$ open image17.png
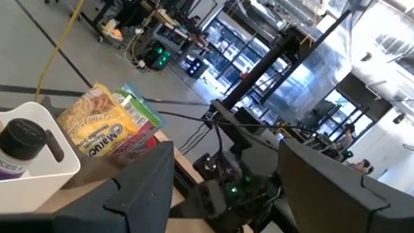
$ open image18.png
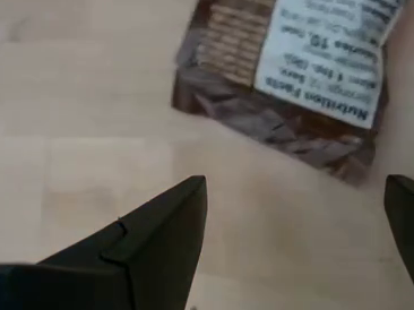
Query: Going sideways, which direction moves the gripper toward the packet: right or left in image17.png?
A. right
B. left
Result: B
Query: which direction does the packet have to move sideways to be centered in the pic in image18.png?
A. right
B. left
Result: B
